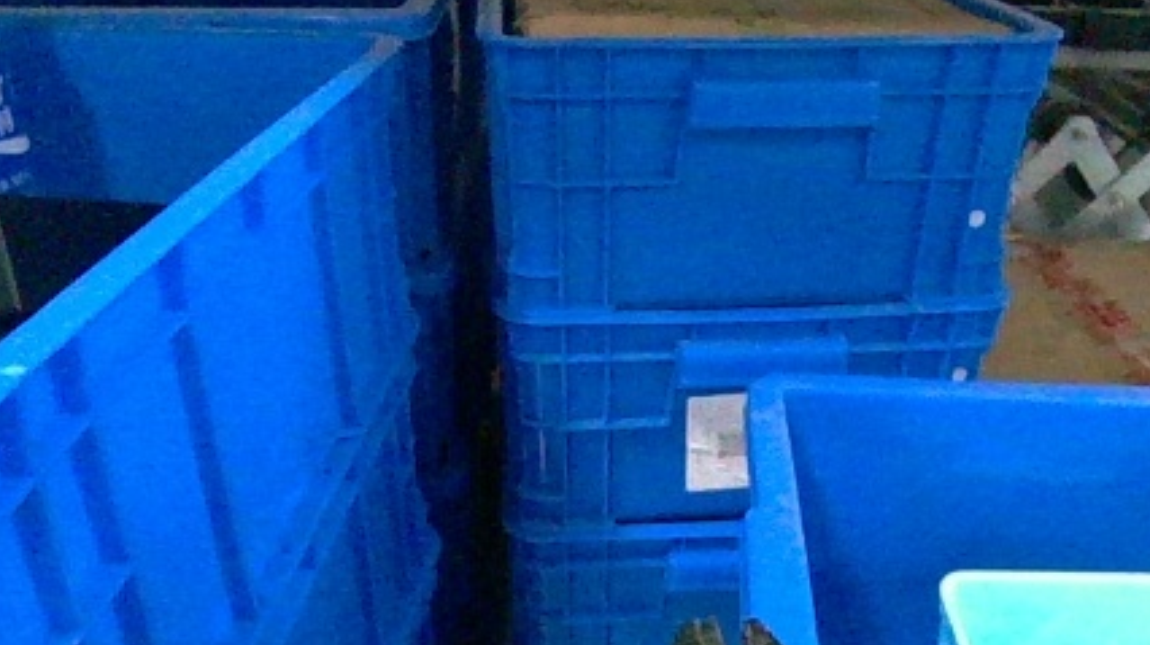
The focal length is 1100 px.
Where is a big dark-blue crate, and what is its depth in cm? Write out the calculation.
Pixel: (668, 168)
Endpoints: (492, 126), (1018, 150)
Size in the image = √((1018 − 492)² + (150 − 126)²) = 527 px
Actual size ≈ 29.8 cm
Distance from the camera = focal length × actual size / size in the image = 1100 × 29.8 / 527 = 62.2 cm
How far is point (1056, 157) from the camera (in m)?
1.098
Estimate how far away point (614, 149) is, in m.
0.595
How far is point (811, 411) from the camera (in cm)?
53.0
